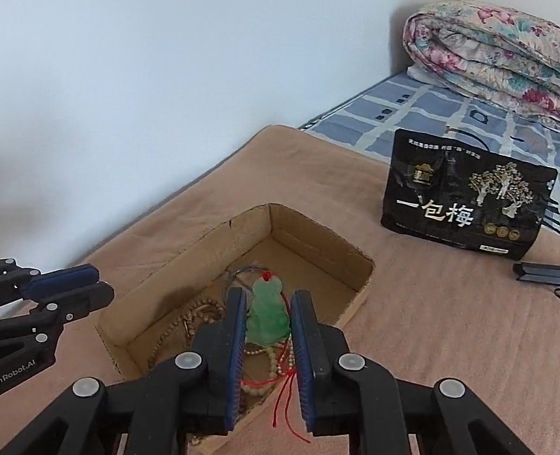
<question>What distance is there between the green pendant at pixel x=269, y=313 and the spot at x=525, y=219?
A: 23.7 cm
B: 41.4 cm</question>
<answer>B</answer>
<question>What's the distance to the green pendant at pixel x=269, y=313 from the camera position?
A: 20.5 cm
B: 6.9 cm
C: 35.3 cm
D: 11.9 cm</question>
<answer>D</answer>
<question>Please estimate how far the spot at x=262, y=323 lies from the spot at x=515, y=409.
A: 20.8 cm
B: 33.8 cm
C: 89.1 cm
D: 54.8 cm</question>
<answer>B</answer>
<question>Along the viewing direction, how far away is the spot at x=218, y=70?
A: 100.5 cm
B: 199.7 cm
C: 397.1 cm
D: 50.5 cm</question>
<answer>D</answer>
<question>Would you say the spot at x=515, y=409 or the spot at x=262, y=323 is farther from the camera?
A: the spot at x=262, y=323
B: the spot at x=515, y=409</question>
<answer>B</answer>
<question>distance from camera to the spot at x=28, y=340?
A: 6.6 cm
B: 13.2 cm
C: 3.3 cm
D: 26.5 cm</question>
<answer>B</answer>
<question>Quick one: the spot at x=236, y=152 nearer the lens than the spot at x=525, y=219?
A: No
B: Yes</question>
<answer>A</answer>
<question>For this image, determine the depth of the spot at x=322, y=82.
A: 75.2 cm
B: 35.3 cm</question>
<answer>A</answer>
